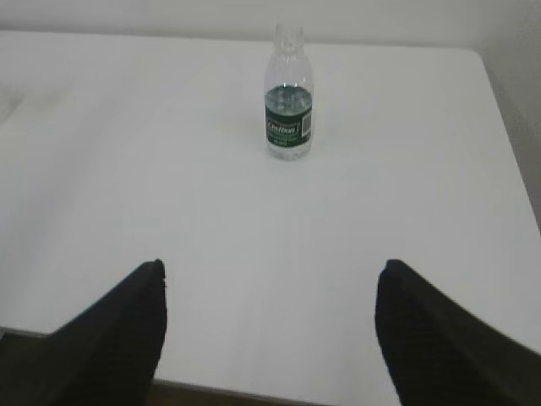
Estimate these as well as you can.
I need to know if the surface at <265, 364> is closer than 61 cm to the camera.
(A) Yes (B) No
(A)
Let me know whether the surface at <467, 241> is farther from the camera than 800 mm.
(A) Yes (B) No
(B)
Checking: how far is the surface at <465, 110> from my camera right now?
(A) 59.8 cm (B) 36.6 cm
(A)
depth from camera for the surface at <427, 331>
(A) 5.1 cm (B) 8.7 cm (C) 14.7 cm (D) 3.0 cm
(B)
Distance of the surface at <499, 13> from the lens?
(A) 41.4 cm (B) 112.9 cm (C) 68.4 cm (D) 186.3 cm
(C)
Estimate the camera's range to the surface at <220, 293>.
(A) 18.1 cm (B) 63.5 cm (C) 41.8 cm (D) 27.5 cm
(C)
